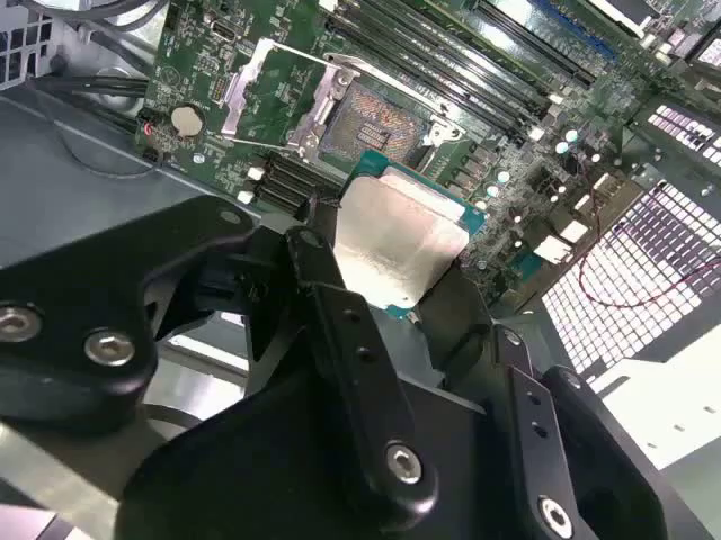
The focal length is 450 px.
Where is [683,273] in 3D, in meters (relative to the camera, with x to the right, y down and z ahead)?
(0.174, 0.003, 0.236)

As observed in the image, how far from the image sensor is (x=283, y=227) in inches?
4.69

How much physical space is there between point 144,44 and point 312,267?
0.875 feet

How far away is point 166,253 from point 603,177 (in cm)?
30.1

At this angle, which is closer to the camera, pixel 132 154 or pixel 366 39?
pixel 366 39

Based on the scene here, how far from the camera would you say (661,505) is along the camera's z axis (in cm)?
8.1

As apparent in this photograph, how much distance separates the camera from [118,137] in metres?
0.313

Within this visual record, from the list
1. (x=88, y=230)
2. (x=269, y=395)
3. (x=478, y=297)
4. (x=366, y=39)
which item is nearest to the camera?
(x=269, y=395)

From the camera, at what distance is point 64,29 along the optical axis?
0.283 meters

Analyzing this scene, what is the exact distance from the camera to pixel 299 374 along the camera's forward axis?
0.254 ft

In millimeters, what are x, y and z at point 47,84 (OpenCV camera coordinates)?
(-200, -118, 285)

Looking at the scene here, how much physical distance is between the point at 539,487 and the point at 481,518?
0.010 metres

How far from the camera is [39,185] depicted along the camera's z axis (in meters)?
0.248

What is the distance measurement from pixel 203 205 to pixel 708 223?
26.0 centimetres

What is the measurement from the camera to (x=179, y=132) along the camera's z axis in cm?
29.8

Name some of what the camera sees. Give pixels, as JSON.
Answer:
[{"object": "cpu cover", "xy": [242, 90]}]

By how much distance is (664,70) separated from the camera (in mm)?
213

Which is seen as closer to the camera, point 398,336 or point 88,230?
point 88,230
